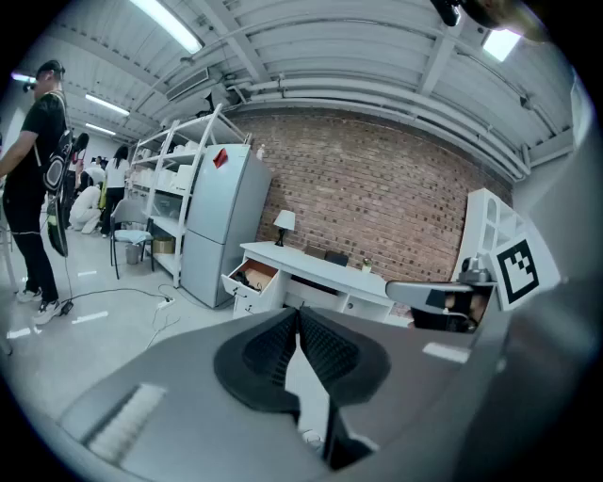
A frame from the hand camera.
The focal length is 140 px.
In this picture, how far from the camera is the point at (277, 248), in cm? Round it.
approx. 134 centimeters
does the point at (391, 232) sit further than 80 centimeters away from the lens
yes
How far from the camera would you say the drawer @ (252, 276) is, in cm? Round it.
approx. 113 centimeters
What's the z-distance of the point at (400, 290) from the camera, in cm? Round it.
approx. 12 centimeters
